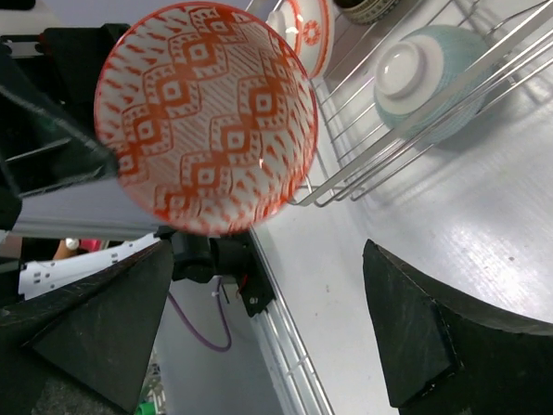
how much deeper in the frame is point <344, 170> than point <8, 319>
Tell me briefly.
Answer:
Point <344, 170> sits 25.9 cm further back.
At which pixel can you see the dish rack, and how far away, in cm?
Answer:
<384, 143>, 30.1 cm
